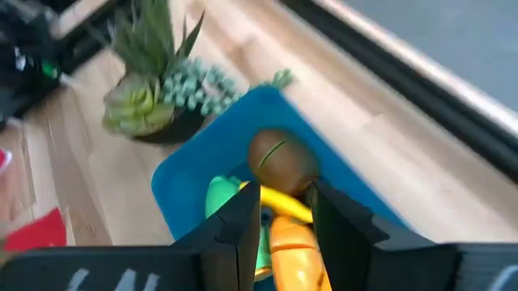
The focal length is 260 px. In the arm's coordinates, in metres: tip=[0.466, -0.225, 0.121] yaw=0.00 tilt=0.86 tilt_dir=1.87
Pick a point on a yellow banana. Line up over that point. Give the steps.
Yellow banana: at (286, 206)
Going straight down, the gripper lands at: (326, 231)
Gap right in the image ≈ -0.022 m
Gap up in the image ≈ 0.013 m
Image right, in the arm's axes = (cos(yaw), sin(yaw)) = (cos(0.00), sin(0.00)) = (1.000, 0.000)
Image up, in the arm's axes = (-sin(yaw), cos(yaw)) = (0.000, 1.000)
Move = gap right × image right + gap up × image up = -0.022 × (1.000, 0.000) + 0.013 × (0.000, 1.000) = (-0.022, 0.013) m
Goal = tip + move = (0.466, -0.225) + (-0.022, 0.013) = (0.444, -0.212) m
Length of the move = √((-0.022)² + 0.013²) = 0.026 m
Lined up to begin with (within 0.02 m)? 0.026 ≥ 0.02, so no
